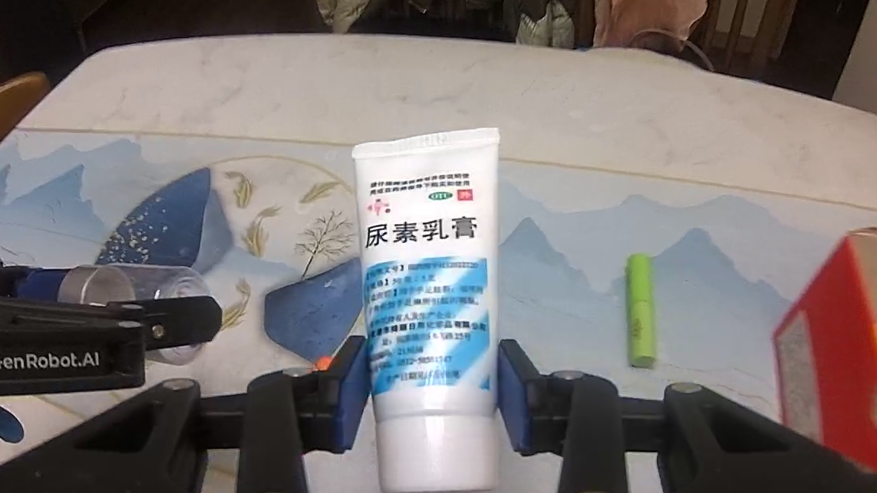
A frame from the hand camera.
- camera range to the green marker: 0.36 metres
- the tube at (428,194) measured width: 0.03 metres
